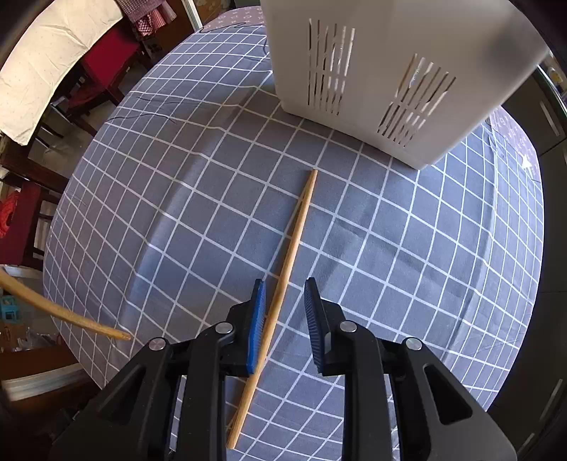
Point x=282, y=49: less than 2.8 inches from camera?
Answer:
nope
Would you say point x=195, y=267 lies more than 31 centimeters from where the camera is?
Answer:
nope
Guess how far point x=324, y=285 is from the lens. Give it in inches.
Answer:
5.5 inches
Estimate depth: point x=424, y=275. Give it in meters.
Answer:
0.134 meters
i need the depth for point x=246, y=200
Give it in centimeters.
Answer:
15.3 centimeters
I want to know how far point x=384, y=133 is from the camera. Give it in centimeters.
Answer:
12.8 centimeters
